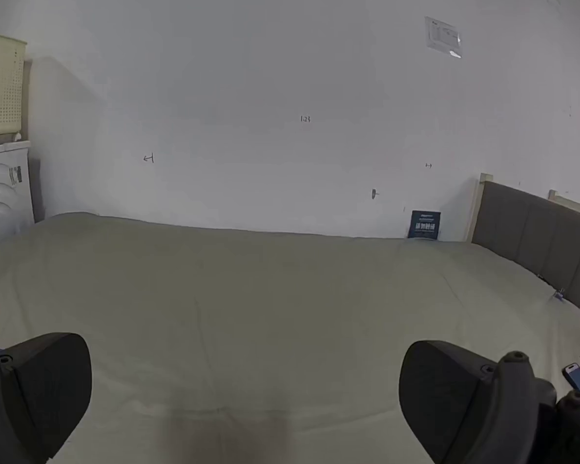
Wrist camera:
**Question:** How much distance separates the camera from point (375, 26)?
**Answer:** 94.0 cm

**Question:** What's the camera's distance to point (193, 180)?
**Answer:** 107.0 cm

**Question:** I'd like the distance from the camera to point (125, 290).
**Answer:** 57.1 cm

